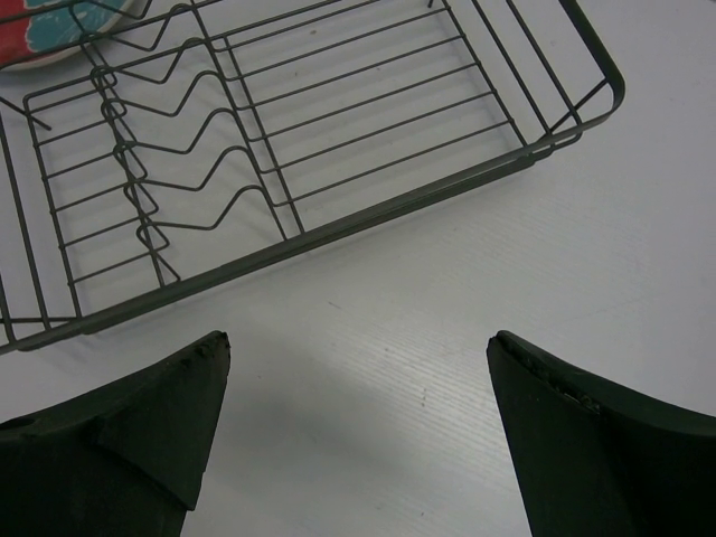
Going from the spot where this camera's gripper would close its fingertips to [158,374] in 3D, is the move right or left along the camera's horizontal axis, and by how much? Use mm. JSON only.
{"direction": "left", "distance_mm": 46}

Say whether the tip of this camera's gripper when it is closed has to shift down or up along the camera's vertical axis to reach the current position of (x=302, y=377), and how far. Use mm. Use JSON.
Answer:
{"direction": "down", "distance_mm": 54}

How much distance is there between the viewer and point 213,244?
0.34 m

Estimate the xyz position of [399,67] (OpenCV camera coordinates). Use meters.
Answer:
(0.032, -0.179, 0.385)

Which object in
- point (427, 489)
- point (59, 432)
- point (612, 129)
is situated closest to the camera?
point (59, 432)

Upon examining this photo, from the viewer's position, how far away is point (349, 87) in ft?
1.24

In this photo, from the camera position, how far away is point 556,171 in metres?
0.36

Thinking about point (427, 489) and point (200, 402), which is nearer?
point (200, 402)

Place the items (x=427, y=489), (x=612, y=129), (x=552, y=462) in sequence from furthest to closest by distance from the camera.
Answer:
(x=612, y=129) → (x=427, y=489) → (x=552, y=462)

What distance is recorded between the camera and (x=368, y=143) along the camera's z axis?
366mm

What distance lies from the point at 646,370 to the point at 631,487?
1.010ft

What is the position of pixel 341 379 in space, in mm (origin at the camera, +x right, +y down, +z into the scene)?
(-16, 79, 321)

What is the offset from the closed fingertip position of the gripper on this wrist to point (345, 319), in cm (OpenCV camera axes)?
(-1.2, 1.3, 18.3)

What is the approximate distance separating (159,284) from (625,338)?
0.36 m

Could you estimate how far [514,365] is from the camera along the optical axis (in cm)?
12.3

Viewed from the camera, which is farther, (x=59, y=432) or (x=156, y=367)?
(x=156, y=367)

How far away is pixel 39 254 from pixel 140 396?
12.91 inches

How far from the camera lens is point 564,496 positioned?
0.09 metres

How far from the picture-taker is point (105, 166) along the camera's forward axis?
359 millimetres

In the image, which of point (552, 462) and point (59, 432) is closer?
point (59, 432)

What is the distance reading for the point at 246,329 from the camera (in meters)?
0.33

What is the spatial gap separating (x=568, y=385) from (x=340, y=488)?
25.1cm

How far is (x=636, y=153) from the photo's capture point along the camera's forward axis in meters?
0.37

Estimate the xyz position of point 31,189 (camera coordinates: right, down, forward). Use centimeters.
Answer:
(-26.9, -6.7, 35.3)

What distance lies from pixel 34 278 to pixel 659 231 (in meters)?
0.49

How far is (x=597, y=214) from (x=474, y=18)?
210 mm

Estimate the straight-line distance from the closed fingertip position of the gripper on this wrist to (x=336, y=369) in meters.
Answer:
0.18
